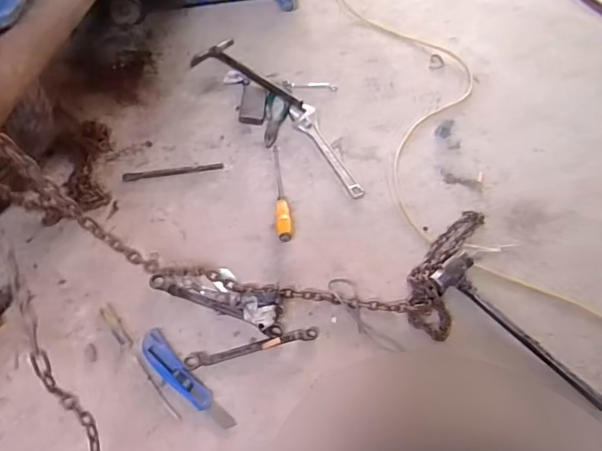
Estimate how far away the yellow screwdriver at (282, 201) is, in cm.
98.4
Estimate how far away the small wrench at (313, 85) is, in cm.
120.1
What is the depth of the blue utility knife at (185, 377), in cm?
74.3
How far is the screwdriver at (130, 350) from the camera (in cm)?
74.6
